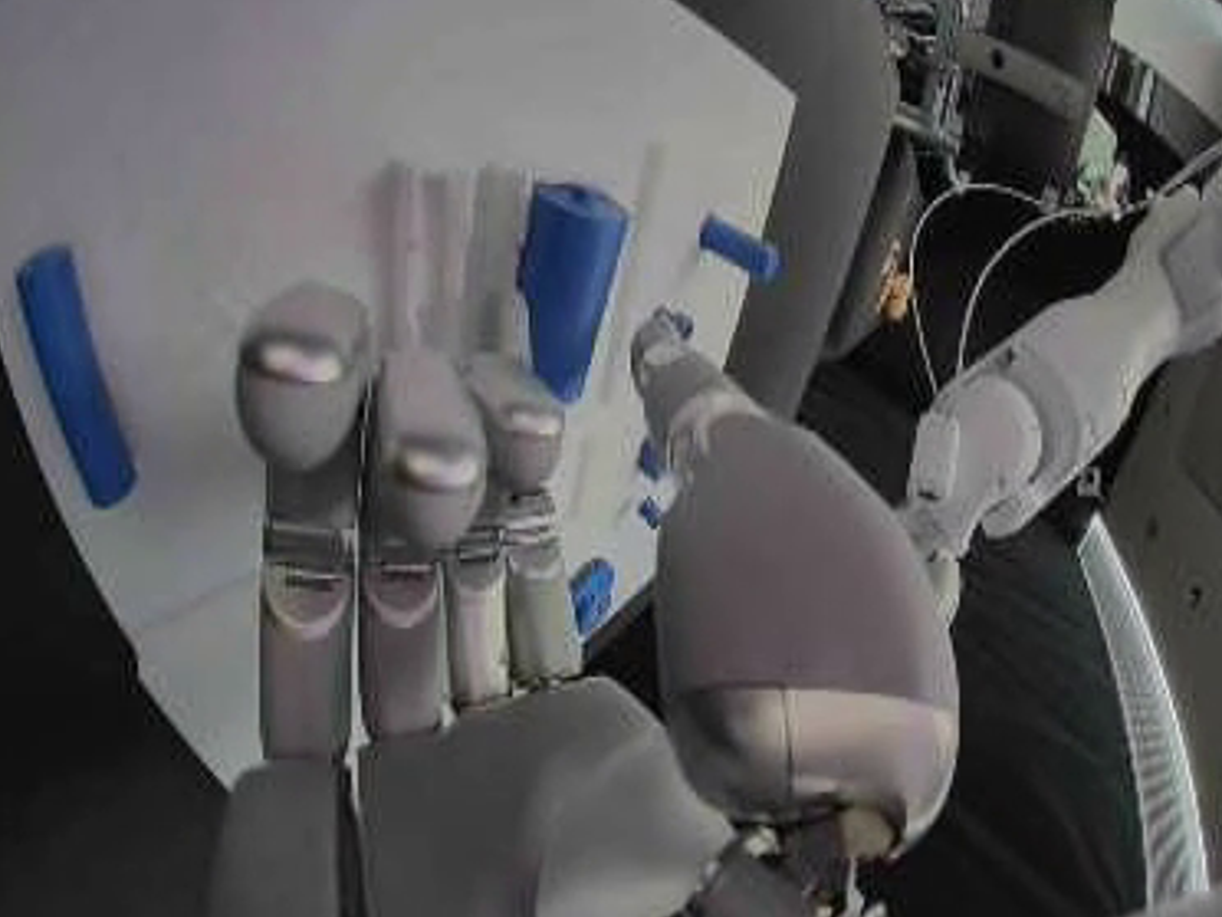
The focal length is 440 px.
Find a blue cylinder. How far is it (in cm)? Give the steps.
Pixel: (573, 231)
Edges: (521, 281), (604, 302)
Size in pixels = √((604 - 521)² + (302 - 281)²) = 86 px
Actual size ≈ 2.7 cm
Depth = focal length × actual size / size in pixels = 440 × 2.7 / 86 = 13.8 cm
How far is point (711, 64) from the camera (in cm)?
17.6
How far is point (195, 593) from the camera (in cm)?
10.9
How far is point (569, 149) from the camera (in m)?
0.15
